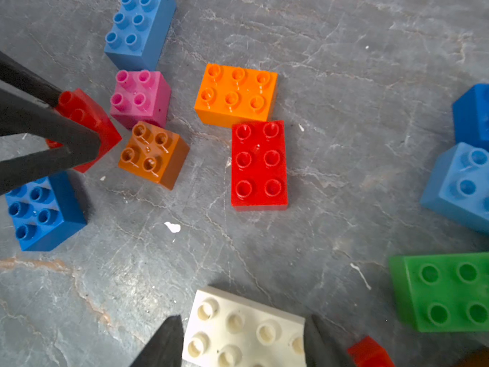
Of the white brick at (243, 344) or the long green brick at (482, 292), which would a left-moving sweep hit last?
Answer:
The white brick.
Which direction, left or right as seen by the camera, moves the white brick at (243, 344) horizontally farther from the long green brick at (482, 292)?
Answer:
Left.
